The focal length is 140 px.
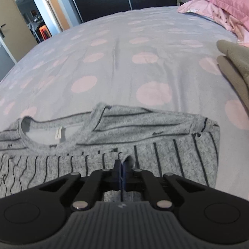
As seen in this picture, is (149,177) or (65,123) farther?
(65,123)

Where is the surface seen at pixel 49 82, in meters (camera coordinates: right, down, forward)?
(-0.248, -0.141, 0.414)

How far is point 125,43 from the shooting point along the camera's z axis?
0.442 metres

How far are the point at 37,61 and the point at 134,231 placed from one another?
2.860ft

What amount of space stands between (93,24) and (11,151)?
92.2 cm

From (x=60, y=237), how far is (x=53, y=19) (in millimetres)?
3307

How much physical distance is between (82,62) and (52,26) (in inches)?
114.16

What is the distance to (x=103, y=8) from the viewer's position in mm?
1438

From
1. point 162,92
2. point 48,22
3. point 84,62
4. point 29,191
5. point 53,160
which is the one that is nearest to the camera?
point 29,191

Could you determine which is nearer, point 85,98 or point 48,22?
point 85,98

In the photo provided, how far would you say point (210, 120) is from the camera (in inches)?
7.69

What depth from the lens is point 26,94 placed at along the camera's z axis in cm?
42.6

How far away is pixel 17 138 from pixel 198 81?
0.420 metres

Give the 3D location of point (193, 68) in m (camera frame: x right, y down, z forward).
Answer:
(0.162, -0.132, 0.290)

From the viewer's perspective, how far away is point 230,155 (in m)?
0.166

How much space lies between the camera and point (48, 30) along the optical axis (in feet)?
7.394

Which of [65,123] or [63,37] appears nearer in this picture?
[65,123]

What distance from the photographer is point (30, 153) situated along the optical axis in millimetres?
239

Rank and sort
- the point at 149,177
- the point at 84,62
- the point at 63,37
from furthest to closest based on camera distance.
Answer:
the point at 63,37 → the point at 84,62 → the point at 149,177

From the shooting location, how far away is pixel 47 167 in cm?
21.2

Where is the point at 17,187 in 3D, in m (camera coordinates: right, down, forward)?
(-0.206, 0.119, 0.197)

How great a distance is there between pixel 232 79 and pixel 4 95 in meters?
0.906

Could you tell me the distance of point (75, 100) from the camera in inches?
12.46
